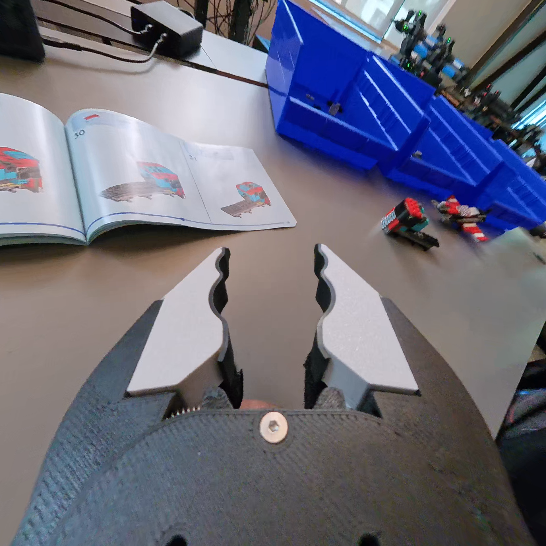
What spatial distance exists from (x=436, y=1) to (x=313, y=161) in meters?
4.522

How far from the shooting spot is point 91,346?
0.129 meters

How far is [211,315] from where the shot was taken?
3.32 inches

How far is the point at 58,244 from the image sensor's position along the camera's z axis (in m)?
0.148

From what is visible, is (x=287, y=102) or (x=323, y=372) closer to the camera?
(x=323, y=372)

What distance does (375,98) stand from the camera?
430 mm

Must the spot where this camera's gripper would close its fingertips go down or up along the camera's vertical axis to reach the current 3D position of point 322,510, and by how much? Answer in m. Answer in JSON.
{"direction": "down", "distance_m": 0.057}

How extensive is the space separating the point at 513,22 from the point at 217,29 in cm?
533.6

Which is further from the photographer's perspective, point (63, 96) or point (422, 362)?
point (63, 96)

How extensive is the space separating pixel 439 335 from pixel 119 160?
350 millimetres

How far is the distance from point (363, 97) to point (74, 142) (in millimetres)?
508

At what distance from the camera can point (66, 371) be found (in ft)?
0.390

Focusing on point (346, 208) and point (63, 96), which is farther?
point (346, 208)

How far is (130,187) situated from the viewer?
16.8cm

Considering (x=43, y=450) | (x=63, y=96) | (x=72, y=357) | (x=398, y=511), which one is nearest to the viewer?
(x=398, y=511)

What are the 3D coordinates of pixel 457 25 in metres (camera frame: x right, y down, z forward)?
(2.537, -3.410, 3.151)

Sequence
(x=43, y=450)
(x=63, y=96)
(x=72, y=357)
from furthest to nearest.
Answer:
(x=63, y=96)
(x=72, y=357)
(x=43, y=450)

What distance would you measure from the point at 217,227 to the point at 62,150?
0.125m

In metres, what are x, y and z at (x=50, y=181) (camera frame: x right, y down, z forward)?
(-0.148, -0.061, 0.153)

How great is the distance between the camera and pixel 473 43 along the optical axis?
3557 mm

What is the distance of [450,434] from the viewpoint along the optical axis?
52mm

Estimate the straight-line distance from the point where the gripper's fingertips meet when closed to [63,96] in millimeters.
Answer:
255

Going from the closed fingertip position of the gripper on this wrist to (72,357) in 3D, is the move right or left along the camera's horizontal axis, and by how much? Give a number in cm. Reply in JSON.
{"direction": "left", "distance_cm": 10.8}

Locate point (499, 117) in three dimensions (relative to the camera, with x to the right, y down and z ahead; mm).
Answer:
(2902, -1996, 2931)

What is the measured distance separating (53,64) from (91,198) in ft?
0.662

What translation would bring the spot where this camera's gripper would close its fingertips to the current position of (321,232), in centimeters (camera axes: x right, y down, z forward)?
(5.6, -3.1, 11.4)

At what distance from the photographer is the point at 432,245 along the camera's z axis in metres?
0.339
